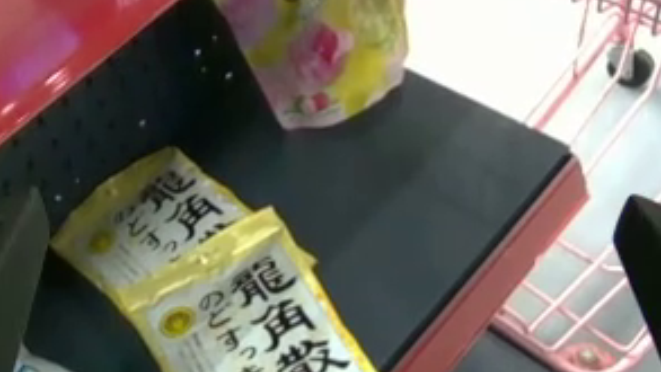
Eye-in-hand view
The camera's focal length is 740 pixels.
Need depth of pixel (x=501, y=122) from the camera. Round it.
about 63 cm

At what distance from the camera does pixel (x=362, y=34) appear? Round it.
about 62 cm

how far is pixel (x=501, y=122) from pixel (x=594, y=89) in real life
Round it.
about 67 cm

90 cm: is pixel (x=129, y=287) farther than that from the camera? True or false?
false

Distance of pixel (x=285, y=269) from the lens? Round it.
about 54 cm

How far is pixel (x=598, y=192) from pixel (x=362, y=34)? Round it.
about 66 cm

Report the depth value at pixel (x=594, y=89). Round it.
about 124 cm

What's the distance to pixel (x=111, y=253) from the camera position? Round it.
about 58 cm

